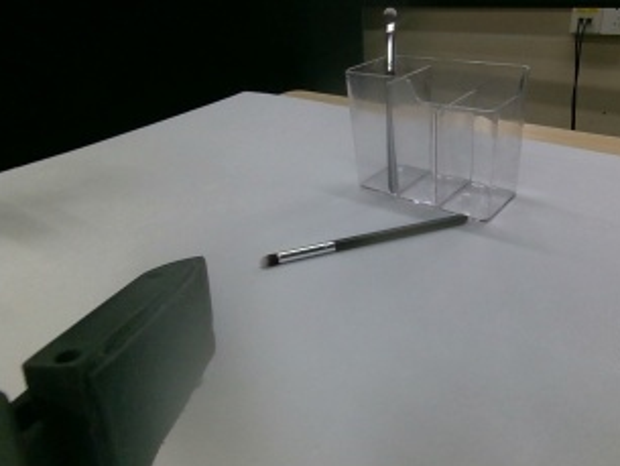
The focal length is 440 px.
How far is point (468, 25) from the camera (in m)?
1.498
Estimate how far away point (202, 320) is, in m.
0.083
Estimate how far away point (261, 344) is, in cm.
24.7
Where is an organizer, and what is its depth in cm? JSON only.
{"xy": [436, 112], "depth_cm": 30.7}
